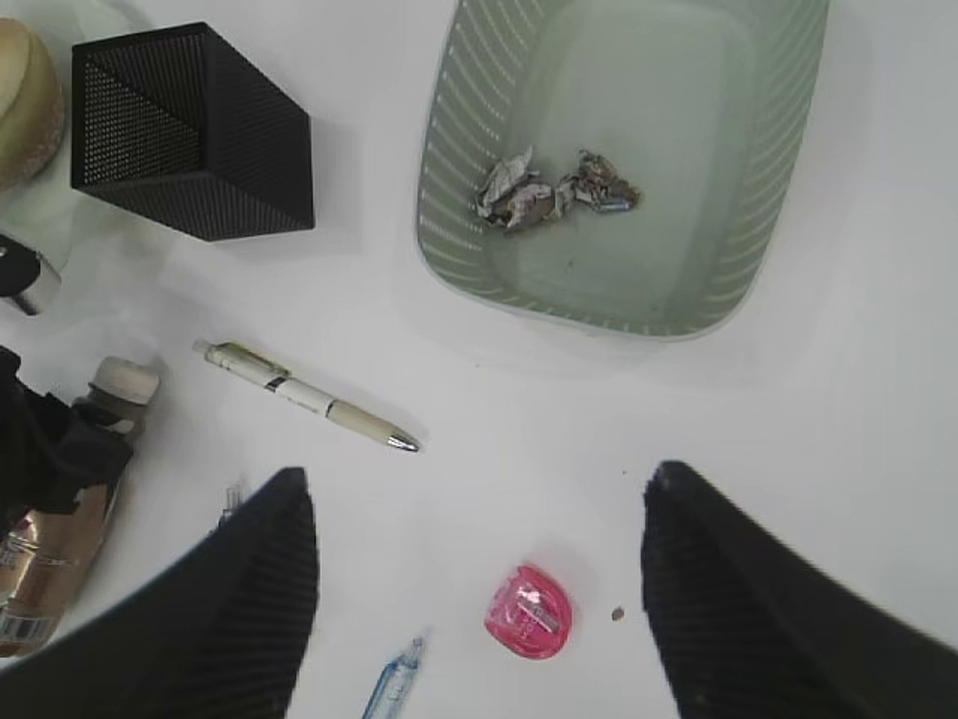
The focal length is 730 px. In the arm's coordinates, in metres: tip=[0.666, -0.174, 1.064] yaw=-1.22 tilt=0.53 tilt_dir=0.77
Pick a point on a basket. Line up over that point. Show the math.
Basket: at (690, 90)
Going straight down, the gripper lands at: (583, 402)
Error right in the picture: about 0.058 m
Error up in the picture: about 0.166 m
Picture right, in the arm's axes = (cos(yaw), sin(yaw)) = (cos(-1.22), sin(-1.22)) = (0.344, -0.939)
Picture up, in the arm's axes = (-sin(yaw), cos(yaw)) = (0.939, 0.344)
Move = error right * picture right + error up * picture up = 0.058 * (0.344, -0.939) + 0.166 * (0.939, 0.344) = (0.176, 0.003) m
Target = tip + move = (0.666, -0.174) + (0.176, 0.003) = (0.842, -0.171) m
Length of the move = sqrt(0.176^2 + 0.003^2) = 0.176 m
Lined up before moving (within 0.02 m)? 0.176 >= 0.02, so no
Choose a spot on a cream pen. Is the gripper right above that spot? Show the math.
Cream pen: at (228, 355)
Going straight down, the gripper lands at: (583, 402)
Error right in the picture: about -0.204 m
Error up in the picture: about 0.027 m
Picture right, in the arm's axes = (cos(yaw), sin(yaw)) = (cos(-1.22), sin(-1.22)) = (0.344, -0.939)
Picture up, in the arm's axes = (-sin(yaw), cos(yaw)) = (0.939, 0.344)
Move = error right * picture right + error up * picture up = -0.204 * (0.344, -0.939) + 0.027 * (0.939, 0.344) = (-0.045, 0.201) m
Target = tip + move = (0.666, -0.174) + (-0.045, 0.201) = (0.621, 0.027) m
Length of the move = sqrt((-0.045)^2 + 0.201^2) = 0.206 m
Lined up (within 0.02 m)? 0.206 >= 0.02, so no
